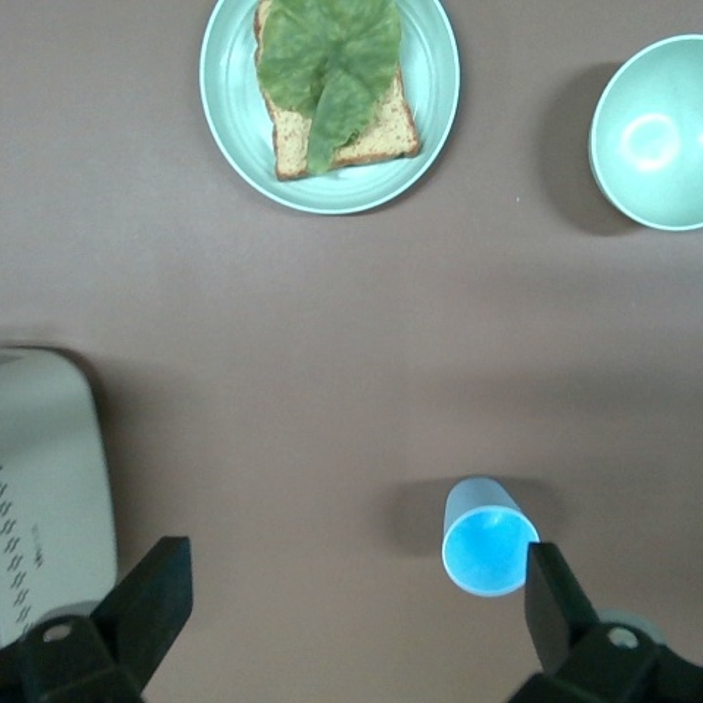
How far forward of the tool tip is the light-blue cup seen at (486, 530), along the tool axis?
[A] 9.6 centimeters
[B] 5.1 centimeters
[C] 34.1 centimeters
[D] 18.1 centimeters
[C]
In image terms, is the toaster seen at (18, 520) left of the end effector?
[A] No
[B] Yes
[B]
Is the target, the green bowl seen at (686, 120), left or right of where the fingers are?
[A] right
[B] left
[A]
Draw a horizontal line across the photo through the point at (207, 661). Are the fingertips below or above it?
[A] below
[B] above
[B]
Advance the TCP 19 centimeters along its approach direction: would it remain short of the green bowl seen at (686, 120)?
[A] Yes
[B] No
[A]
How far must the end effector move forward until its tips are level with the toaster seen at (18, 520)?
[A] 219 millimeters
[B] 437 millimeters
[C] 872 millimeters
[A]
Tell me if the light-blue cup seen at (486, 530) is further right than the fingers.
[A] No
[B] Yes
[B]
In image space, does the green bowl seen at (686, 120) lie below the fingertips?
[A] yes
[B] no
[B]
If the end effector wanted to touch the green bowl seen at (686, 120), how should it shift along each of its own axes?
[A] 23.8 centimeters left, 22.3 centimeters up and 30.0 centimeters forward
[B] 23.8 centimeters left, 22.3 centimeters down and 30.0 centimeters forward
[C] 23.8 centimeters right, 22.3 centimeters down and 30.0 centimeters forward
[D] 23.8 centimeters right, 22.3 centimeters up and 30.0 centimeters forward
[D]
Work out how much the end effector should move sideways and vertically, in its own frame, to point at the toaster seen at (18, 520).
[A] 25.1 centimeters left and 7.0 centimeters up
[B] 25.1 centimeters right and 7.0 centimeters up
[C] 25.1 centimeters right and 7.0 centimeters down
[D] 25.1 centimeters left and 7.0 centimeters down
[D]
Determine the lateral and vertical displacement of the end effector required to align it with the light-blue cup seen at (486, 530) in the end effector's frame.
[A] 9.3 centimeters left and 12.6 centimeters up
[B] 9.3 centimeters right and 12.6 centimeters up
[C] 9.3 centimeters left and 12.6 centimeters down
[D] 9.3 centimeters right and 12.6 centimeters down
[D]
